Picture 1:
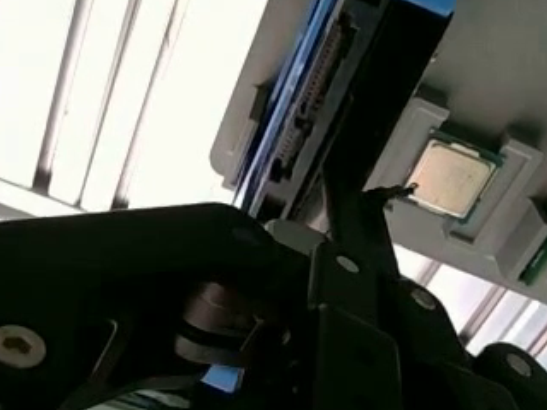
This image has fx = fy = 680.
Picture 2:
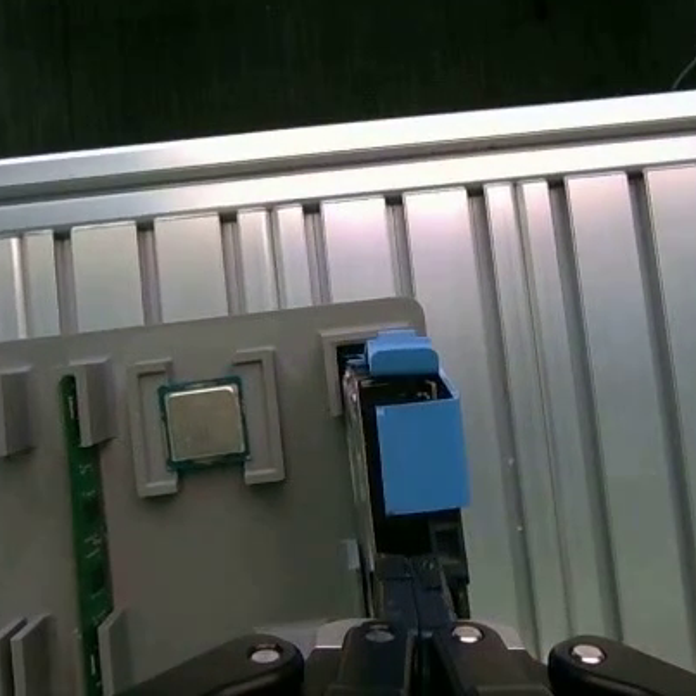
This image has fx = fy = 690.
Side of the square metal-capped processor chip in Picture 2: left.
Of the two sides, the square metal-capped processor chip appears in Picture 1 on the right.
